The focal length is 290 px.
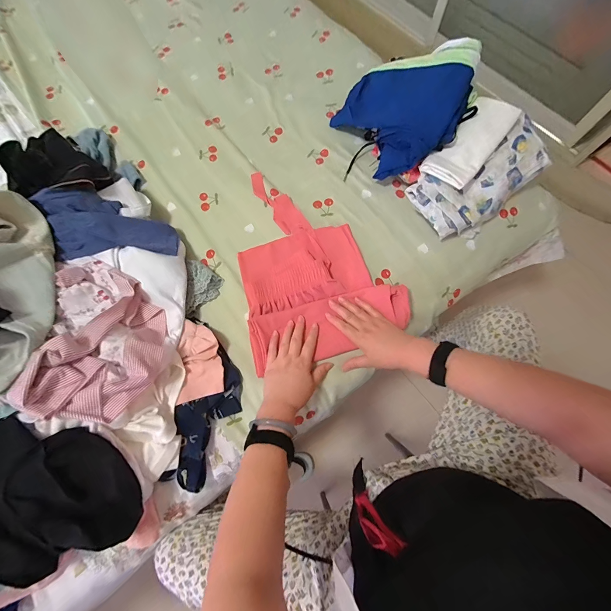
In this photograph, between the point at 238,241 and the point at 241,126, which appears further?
the point at 241,126

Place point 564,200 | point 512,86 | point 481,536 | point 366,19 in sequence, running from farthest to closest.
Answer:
1. point 366,19
2. point 564,200
3. point 512,86
4. point 481,536

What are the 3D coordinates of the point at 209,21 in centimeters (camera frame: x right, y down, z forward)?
(-27.6, -81.3, 82.0)

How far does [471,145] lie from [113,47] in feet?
3.242

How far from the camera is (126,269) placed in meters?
0.498

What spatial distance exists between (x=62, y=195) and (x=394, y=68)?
730 mm

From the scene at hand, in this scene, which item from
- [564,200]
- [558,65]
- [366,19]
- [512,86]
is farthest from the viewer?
[366,19]

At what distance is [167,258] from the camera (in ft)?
1.713

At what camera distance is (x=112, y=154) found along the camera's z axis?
674mm

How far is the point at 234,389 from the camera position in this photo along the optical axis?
1.672ft

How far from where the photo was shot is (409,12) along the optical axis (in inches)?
50.50

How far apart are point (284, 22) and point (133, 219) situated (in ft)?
2.417

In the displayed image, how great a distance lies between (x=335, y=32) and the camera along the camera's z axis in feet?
2.549

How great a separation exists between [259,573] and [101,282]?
18.88 inches

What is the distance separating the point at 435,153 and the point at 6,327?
0.777 metres

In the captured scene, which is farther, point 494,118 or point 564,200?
point 564,200

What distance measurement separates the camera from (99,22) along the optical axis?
84.8 centimetres

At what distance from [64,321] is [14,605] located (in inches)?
16.63

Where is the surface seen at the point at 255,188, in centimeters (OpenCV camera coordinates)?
(-11.2, -25.9, 63.4)

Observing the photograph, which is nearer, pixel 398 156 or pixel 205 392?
pixel 205 392

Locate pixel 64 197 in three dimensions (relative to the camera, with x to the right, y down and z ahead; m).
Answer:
(-0.406, -0.182, 0.482)

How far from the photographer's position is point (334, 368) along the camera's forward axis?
0.536 metres

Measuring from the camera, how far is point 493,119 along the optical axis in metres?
0.584
